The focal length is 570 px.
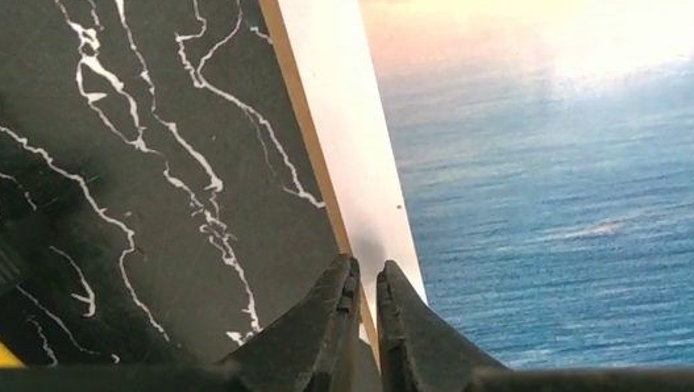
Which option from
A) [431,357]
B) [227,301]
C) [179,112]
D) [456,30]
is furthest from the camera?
[227,301]

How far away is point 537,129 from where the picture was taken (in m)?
0.132

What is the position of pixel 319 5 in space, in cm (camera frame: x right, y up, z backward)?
(-0.6, 4.1, -12.5)

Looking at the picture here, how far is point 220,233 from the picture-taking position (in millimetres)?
161

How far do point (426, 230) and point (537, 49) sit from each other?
5.4cm

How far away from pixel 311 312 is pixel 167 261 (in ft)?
0.269

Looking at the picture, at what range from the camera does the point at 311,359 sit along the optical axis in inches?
3.17

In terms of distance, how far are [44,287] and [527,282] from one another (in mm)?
146

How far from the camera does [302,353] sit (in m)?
0.083

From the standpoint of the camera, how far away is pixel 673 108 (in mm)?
125

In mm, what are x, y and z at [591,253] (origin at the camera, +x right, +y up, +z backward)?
(65, -15, -147)

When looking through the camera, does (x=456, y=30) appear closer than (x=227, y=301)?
Yes

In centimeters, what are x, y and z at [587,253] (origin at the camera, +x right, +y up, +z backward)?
(6.4, -1.5, -14.7)

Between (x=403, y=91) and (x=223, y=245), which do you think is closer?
(x=403, y=91)

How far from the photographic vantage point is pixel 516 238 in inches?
5.82

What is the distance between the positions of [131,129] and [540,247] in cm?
11.1

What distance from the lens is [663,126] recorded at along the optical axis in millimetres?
127

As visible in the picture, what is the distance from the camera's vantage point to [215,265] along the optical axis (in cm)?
16.8

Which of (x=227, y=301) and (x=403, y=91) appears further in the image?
(x=227, y=301)

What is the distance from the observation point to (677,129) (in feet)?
0.417

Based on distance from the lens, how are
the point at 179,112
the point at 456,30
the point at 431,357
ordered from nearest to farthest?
the point at 431,357 → the point at 456,30 → the point at 179,112

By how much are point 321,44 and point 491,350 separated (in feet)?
0.335
